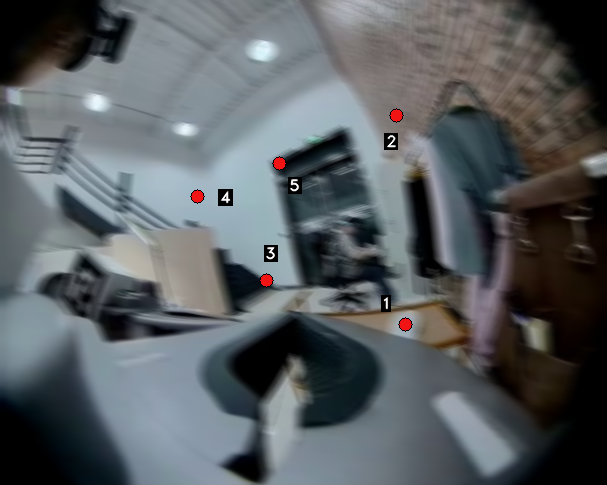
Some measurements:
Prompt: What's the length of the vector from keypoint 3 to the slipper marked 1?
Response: 368 cm.

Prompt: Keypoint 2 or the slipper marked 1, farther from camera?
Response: Keypoint 2.

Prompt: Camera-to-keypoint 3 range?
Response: 380 cm.

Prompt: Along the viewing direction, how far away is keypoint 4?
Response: 376 cm.

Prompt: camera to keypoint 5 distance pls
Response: 337 cm.

